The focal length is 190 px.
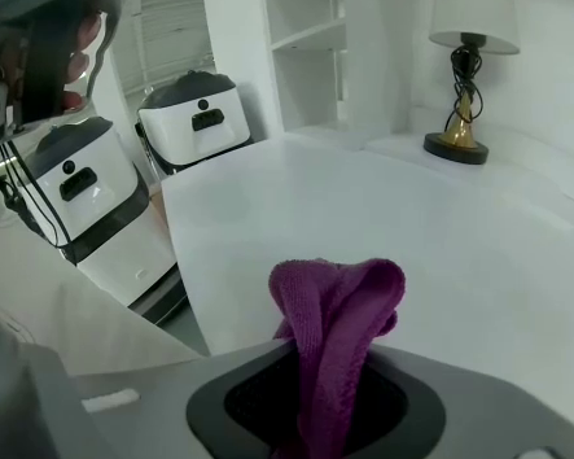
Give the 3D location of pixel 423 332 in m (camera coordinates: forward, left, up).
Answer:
(0.102, -0.090, -0.070)

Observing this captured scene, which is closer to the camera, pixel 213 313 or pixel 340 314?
pixel 340 314

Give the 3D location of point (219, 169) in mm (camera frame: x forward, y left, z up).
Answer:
(431, 151, 133)

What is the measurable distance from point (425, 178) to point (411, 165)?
0.05 m

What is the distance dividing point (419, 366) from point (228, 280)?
0.523 ft

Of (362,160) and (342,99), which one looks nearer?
(362,160)

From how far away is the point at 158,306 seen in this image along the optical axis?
3.068 ft

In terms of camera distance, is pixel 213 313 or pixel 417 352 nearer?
pixel 417 352

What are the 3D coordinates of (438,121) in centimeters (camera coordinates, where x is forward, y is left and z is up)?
(35.9, -35.6, 27.7)

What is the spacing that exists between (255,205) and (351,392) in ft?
0.79

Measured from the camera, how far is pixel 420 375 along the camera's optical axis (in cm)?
5.1

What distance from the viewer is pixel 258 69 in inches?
36.35

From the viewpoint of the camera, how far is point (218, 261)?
0.20 m

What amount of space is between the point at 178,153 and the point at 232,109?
0.36 metres

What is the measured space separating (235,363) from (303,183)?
26.4 centimetres

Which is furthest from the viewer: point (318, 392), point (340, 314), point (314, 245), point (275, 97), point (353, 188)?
point (275, 97)

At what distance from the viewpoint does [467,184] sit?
0.732ft

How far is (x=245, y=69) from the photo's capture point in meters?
1.03

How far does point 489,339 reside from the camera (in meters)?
0.08

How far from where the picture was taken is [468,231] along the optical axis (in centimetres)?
15.6

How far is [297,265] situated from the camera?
0.336 ft

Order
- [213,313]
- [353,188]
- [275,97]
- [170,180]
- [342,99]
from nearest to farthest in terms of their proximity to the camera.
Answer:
1. [213,313]
2. [353,188]
3. [170,180]
4. [275,97]
5. [342,99]

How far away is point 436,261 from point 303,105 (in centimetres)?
58.2
